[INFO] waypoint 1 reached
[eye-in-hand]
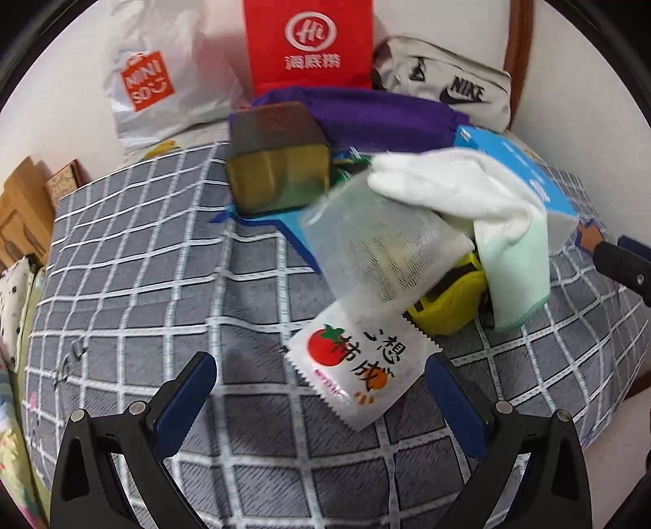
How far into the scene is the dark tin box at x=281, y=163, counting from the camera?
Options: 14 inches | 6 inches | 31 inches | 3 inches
6 inches

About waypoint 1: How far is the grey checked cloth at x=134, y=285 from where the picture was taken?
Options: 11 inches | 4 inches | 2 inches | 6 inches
6 inches

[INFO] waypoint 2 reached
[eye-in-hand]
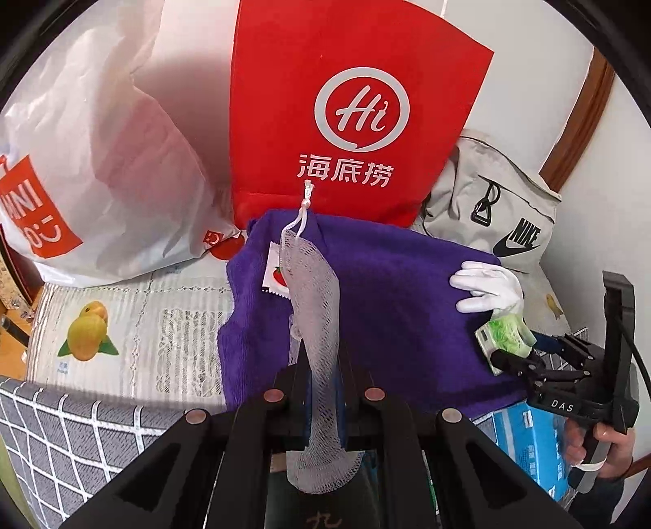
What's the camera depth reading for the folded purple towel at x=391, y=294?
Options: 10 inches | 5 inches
10 inches

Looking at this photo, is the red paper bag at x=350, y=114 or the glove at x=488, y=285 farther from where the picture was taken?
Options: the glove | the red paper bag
the glove

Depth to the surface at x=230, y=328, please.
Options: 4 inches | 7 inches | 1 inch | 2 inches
7 inches

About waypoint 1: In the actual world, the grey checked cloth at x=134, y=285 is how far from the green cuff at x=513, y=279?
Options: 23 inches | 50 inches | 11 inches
11 inches

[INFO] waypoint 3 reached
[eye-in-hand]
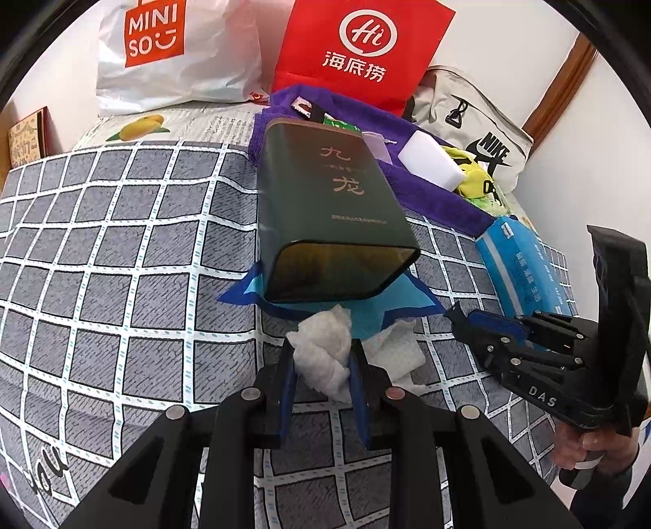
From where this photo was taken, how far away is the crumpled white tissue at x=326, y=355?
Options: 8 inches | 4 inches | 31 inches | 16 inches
4 inches

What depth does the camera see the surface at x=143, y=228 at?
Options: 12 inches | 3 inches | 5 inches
5 inches

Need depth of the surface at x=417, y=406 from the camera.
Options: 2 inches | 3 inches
3 inches

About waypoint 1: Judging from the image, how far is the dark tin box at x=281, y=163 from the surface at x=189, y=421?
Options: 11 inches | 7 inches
7 inches

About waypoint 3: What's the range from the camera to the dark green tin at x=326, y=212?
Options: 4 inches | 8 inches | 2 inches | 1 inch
4 inches

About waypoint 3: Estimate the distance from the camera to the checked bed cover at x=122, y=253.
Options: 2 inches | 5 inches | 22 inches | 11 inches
5 inches

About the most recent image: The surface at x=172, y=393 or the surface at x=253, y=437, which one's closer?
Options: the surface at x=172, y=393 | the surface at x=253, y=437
the surface at x=253, y=437

